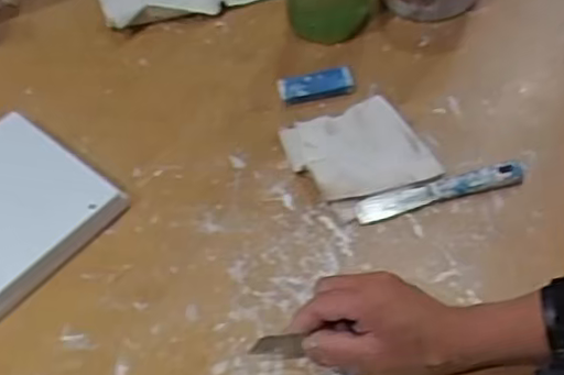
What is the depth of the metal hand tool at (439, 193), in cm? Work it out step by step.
Edge pixels: (354, 215), (524, 168)
Real span across the view: about 14.7 cm
Span in the image = sqrt((524 - 354)^2 + (215 - 168)^2) = 176 px
Focal length: about 700 px
Depth = focal length * real span / span in the image = 700 * 14.7 / 176 = 58.5 cm
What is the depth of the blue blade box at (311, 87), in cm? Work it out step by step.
Edge pixels: (279, 94), (353, 77)
Real span across the view: about 7.3 cm
Span in the image = sqrt((353 - 279)^2 + (94 - 77)^2) = 76 px
Depth = focal length * real span / span in the image = 700 * 7.3 / 76 = 67.2 cm
